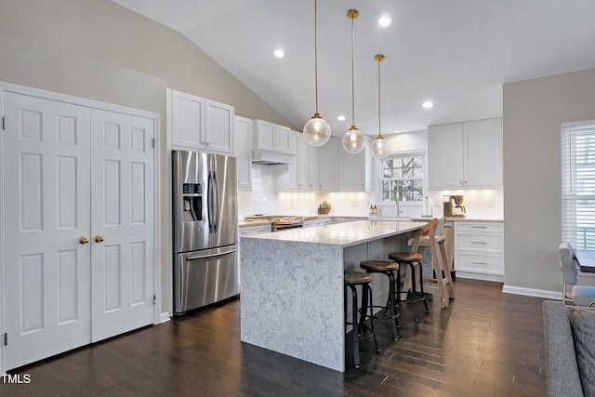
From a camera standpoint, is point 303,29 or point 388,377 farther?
point 303,29

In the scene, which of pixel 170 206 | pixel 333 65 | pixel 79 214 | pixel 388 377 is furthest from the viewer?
pixel 333 65

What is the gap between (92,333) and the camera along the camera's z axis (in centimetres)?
300

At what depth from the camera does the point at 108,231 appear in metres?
3.12

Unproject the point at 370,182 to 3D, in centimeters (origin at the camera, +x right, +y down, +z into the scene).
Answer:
(140, -30, 673)

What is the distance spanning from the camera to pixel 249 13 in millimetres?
3951

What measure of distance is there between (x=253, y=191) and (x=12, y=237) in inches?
134

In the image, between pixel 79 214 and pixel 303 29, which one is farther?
pixel 303 29

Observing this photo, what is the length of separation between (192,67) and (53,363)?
3.53 m

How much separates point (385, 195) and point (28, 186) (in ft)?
18.4

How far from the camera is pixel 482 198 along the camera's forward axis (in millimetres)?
5711

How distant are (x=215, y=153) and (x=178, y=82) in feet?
3.36

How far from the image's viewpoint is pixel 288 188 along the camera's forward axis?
5.94 m

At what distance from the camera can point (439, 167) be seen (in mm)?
5832

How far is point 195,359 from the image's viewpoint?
8.82ft

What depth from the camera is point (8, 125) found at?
253cm

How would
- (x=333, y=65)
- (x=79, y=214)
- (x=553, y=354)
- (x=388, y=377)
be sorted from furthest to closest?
(x=333, y=65) → (x=79, y=214) → (x=388, y=377) → (x=553, y=354)

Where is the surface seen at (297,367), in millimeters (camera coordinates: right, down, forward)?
(3, 1231, 2553)

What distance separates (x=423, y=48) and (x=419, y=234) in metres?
2.14

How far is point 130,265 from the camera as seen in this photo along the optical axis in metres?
3.29

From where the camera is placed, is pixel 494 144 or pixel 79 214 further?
pixel 494 144

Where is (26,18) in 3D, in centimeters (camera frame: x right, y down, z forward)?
(-238, -158, 308)

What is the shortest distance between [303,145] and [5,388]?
196 inches
